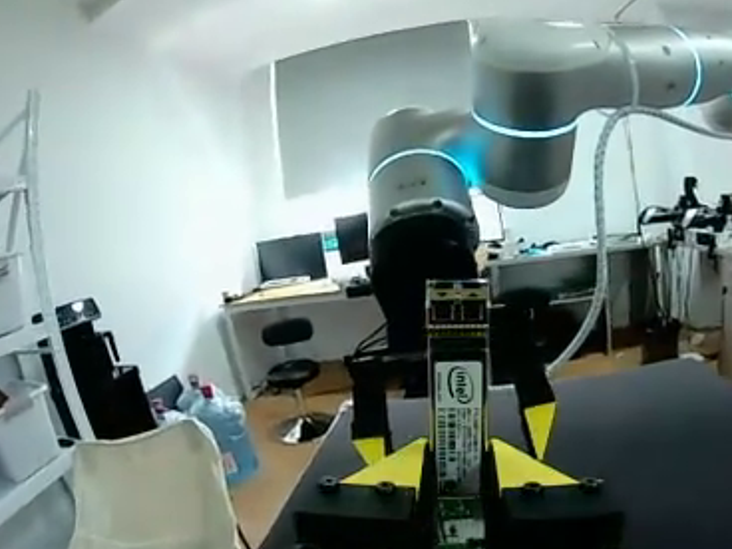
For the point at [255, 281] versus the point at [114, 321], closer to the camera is the point at [114, 321].
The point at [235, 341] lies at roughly 10 feet from the camera.
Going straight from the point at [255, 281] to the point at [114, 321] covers 5 feet.
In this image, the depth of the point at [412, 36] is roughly 9 feet.
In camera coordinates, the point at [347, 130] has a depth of 10 feet.
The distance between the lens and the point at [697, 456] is 1 foot.
